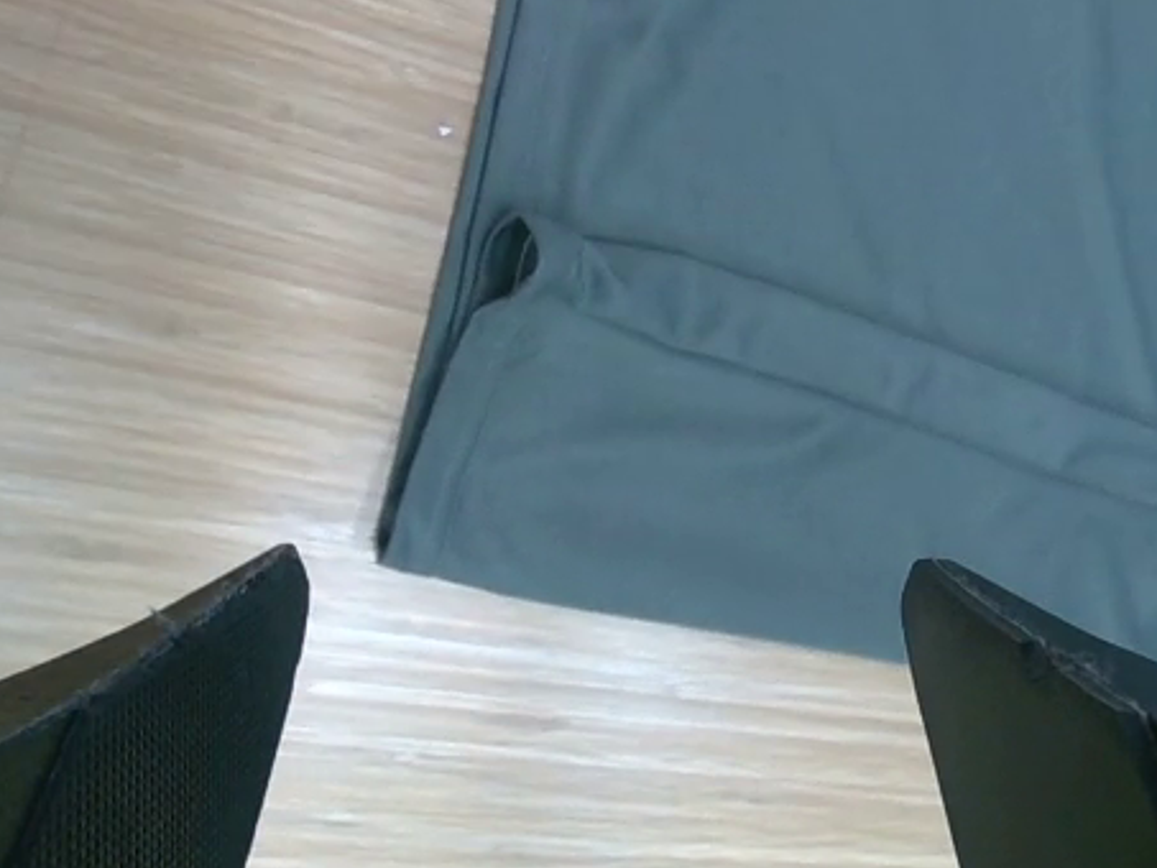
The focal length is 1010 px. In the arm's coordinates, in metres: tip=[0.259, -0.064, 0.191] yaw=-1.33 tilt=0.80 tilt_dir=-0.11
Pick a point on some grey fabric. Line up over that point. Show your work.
Grey fabric: at (959, 195)
Going straight down, the gripper lands at: (428, 429)
Offset right in the picture ≈ 0.195 m
Offset up in the picture ≈ 0.080 m
Picture right, in the arm's axes = (cos(yaw), sin(yaw)) = (cos(-1.33), sin(-1.33)) = (0.238, -0.971)
Picture up, in the arm's axes = (-sin(yaw), cos(yaw)) = (0.971, 0.238)
Move = offset right × picture right + offset up × picture up = 0.195 × (0.238, -0.971) + 0.080 × (0.971, 0.238) = (0.124, -0.170) m
Goal = tip + move = (0.259, -0.064) + (0.124, -0.170) = (0.383, -0.234) m
Length of the move = √(0.124² + (-0.170)²) = 0.210 m
Lined up before the move (within 0.02 m)? 0.210 ≥ 0.02, so no
